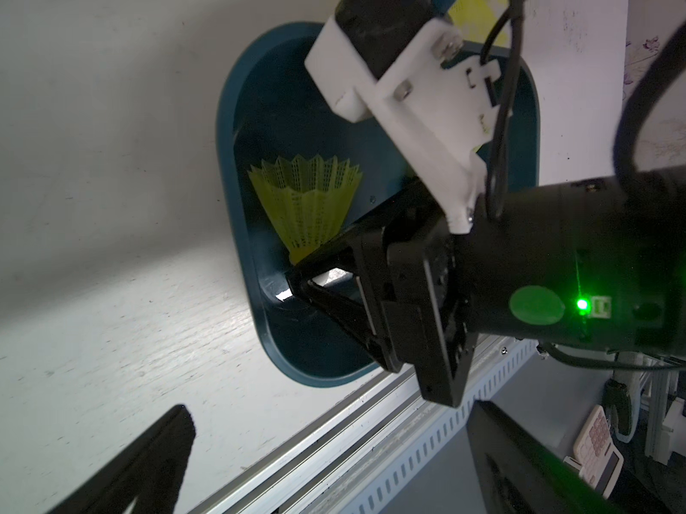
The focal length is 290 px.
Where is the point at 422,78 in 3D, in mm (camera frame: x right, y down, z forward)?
(27, -57, 99)

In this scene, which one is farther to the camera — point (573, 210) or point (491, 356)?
point (491, 356)

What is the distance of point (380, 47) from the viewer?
0.094 m

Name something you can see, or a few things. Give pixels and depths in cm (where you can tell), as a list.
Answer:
- storage box (227, 134): 10.7 cm
- yellow-green shuttlecock (305, 201)

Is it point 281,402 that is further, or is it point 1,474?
point 281,402

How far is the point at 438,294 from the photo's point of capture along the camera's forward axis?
10.2 cm

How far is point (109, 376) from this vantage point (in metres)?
0.152

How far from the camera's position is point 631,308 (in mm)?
88

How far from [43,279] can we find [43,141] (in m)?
0.060

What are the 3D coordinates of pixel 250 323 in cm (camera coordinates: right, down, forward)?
(-6.2, 4.1, 19.1)

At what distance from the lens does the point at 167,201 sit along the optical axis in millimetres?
154

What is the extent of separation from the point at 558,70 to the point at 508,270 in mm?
392

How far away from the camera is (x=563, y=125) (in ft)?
1.258

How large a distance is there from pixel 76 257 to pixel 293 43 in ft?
0.458

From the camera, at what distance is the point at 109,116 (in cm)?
13.6

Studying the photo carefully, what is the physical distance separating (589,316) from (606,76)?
533 millimetres

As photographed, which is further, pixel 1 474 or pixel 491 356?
pixel 491 356

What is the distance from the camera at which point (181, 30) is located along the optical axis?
0.146 meters
